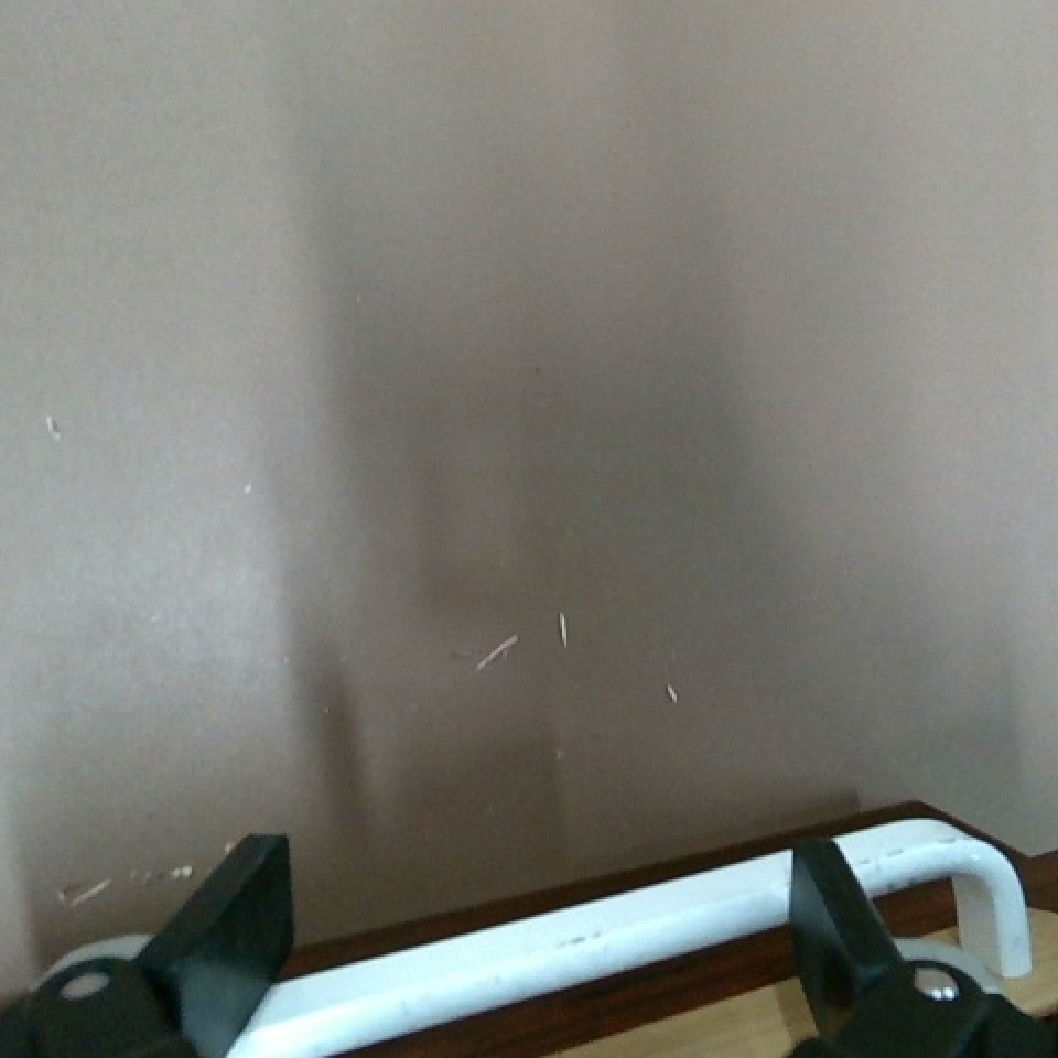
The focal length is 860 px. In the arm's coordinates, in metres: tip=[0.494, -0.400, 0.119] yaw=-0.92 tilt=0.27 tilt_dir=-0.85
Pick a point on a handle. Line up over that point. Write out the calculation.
Handle: at (611, 937)
Spot straight below the gripper: (464, 699)
Error right in the picture ≈ 0.010 m
Error up in the picture ≈ -0.010 m
Picture right, in the arm's axes = (cos(yaw), sin(yaw)) = (cos(-0.92), sin(-0.92)) = (0.606, -0.796)
Picture up, in the arm's axes = (-sin(yaw), cos(yaw)) = (0.796, 0.606)
Move = error right × picture right + error up × picture up = 0.010 × (0.606, -0.796) + (-0.010) × (0.796, 0.606) = (-0.002, -0.014) m
New position = tip + move = (0.494, -0.400) + (-0.002, -0.014) = (0.492, -0.414) m
Length of the move = √((-0.002)² + (-0.014)²) = 0.014 m
Lined up before moving (within 0.02 m)? 0.014 < 0.02, so yes
